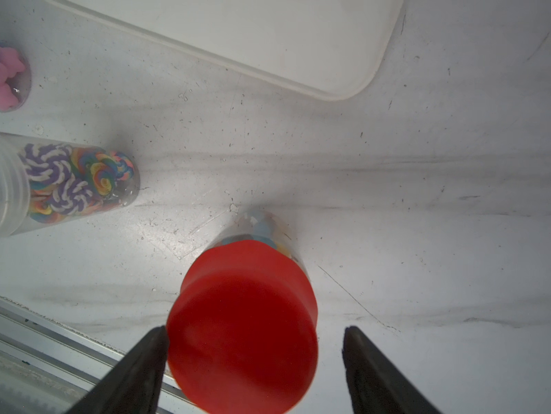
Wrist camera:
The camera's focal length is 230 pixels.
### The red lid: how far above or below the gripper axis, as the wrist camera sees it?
up by 0.017 meters

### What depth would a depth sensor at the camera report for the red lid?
approximately 0.082 meters

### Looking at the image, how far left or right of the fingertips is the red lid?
left by 0.005 meters

